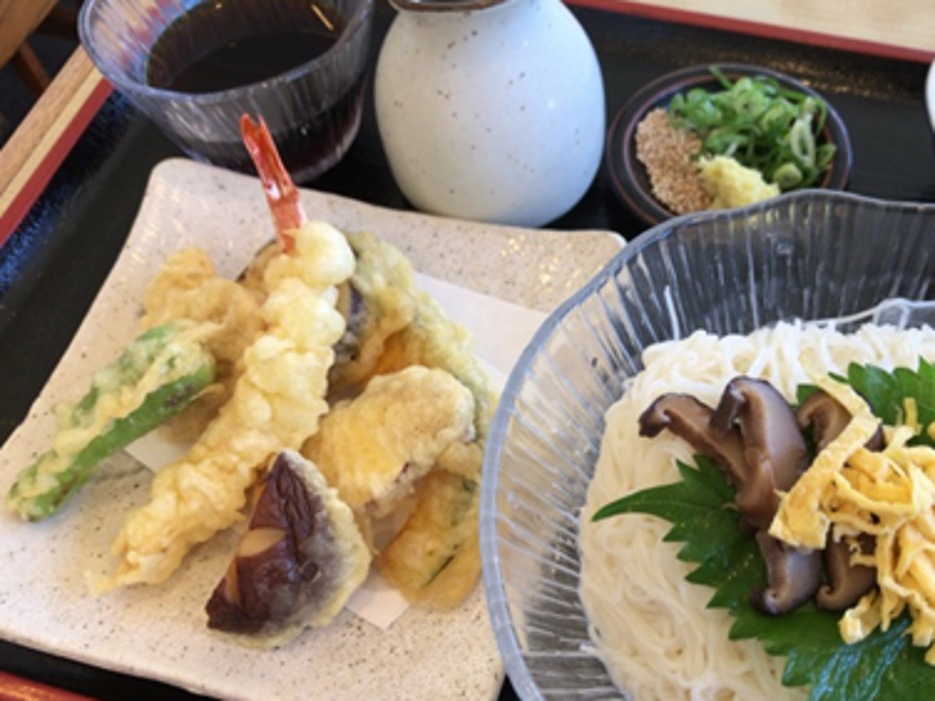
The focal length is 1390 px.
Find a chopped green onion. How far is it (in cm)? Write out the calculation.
Location: (759, 128)
Opposite edges: (675, 95), (831, 157)
Span in the image = √((831 − 675)² + (157 − 95)²) = 168 px
Physical span ≈ 6.2 cm
Distance = focal length × physical span ÷ span in the image = 1390 × 6.2 ÷ 168 = 51.3 cm
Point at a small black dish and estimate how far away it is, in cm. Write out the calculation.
Location: (662, 95)
Opposite edges: (607, 145), (839, 118)
Span in the image = √((839 − 607)² + (145 − 118)²) = 234 px
Physical span ≈ 8.6 cm
Distance = focal length × physical span ÷ span in the image = 1390 × 8.6 ÷ 234 = 51.1 cm
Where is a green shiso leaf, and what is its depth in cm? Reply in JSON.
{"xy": [814, 635], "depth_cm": 35.2}
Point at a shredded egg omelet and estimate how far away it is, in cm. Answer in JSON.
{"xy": [923, 533], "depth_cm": 34.3}
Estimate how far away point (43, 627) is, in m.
0.423
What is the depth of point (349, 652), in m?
0.419
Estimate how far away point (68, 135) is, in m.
0.541
